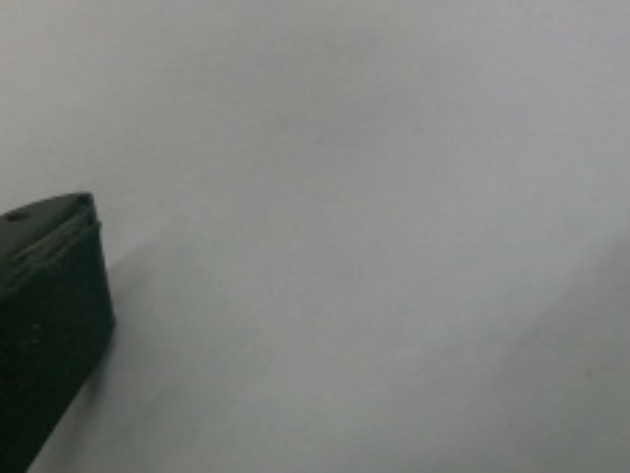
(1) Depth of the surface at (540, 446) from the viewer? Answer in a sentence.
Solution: It's about 0.089 m away.
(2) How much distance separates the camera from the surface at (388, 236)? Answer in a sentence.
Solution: It's roughly 0.103 m from the lens.
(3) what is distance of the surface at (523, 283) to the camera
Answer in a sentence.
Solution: It's 0.099 m away.
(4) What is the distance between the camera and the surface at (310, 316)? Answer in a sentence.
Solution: That's 0.098 m.
